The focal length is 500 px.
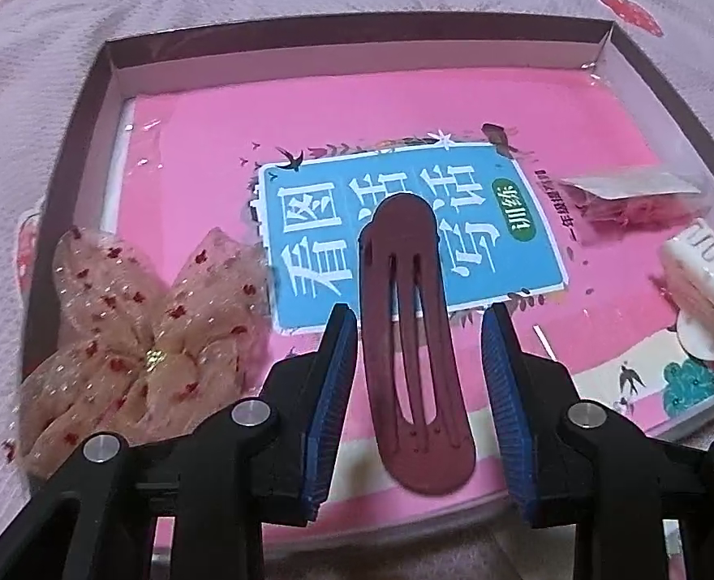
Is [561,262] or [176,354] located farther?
[561,262]

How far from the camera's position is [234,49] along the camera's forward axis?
0.760 ft

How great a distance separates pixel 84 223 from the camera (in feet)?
0.62

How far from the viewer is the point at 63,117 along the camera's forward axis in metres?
0.22

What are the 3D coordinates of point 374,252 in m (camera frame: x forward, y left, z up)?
(0.183, -0.006, 0.014)

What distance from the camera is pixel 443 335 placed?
18.4cm

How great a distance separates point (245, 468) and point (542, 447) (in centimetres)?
4.6

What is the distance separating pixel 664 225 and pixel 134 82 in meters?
0.29

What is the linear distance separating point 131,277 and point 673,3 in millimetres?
468

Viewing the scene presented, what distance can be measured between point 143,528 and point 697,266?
204 millimetres

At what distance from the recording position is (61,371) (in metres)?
0.14

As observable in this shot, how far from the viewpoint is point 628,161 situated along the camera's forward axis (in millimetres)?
238

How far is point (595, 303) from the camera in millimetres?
196

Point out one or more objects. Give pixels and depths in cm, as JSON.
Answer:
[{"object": "dark red hair clip", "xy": [410, 341], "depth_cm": 18.0}, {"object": "sheer bow", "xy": [142, 341], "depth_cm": 15.2}, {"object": "white clip", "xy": [710, 277], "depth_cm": 16.6}, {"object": "shallow box", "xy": [337, 41], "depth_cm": 24.0}]

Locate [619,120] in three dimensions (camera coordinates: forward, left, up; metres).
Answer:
(0.254, -0.155, 0.097)

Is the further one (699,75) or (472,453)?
(699,75)

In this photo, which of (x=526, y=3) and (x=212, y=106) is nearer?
(x=212, y=106)

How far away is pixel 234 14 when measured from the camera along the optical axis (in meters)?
0.27
